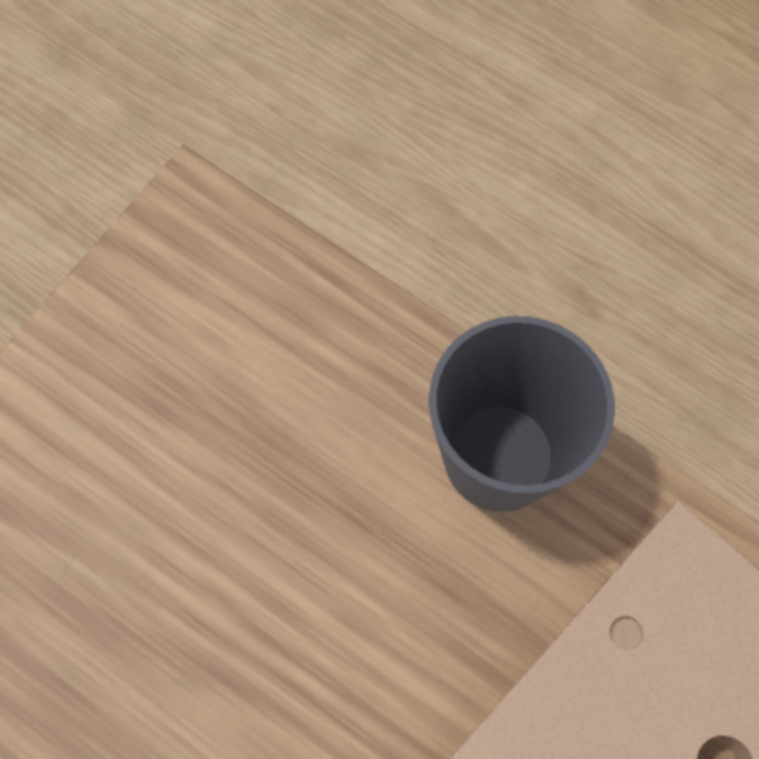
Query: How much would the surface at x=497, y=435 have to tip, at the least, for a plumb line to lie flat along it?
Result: 90°.
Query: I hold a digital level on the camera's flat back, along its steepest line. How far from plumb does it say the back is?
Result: 71°.
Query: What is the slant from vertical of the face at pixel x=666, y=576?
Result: 90°.
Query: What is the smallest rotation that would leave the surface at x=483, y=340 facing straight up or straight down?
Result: 81°.
